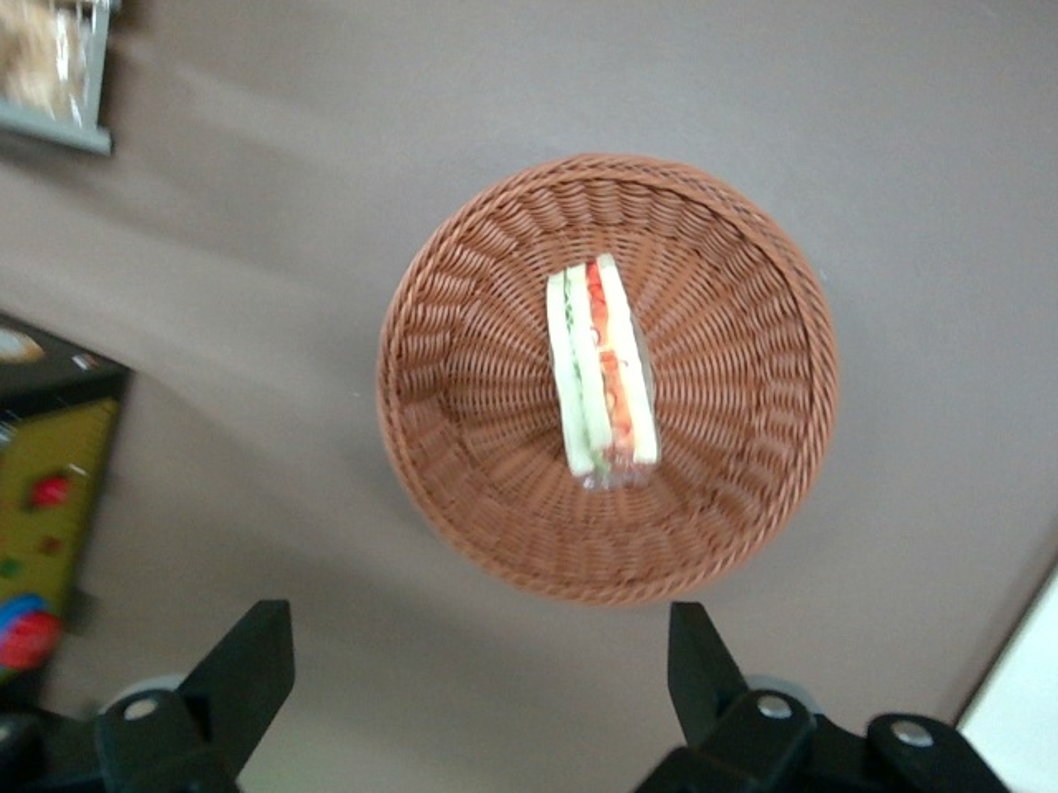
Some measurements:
The real width of the basket near (724, 298) is roughly 11 inches.
The z-distance from the camera to the basket near (724, 298) is 17 inches.
